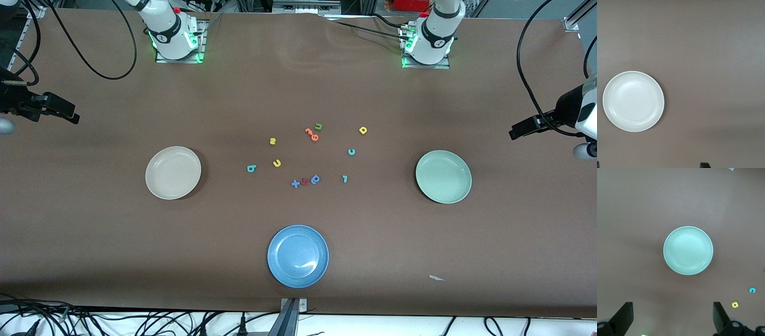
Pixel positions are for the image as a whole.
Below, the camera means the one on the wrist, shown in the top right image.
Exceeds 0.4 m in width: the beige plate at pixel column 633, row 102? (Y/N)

N

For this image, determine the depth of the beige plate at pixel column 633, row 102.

approx. 57 cm

